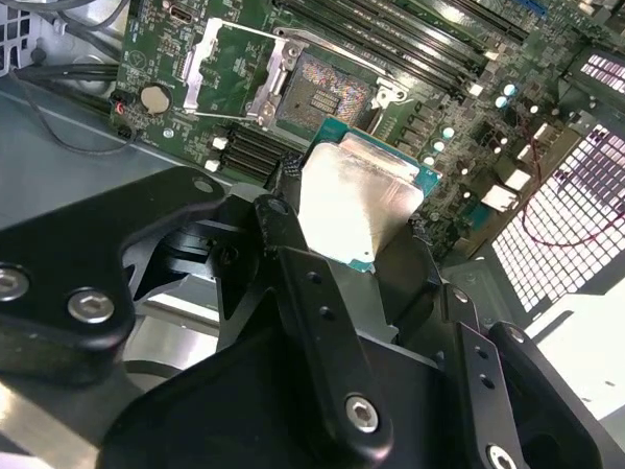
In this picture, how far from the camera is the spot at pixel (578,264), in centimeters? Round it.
Roughly 24 cm
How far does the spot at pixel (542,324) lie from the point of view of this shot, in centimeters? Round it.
Roughly 24 cm
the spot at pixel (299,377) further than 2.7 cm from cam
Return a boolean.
True
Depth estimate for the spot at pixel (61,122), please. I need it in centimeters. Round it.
Roughly 30 cm
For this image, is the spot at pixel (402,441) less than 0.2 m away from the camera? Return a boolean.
True
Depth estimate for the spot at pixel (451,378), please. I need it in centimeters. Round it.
Roughly 8 cm
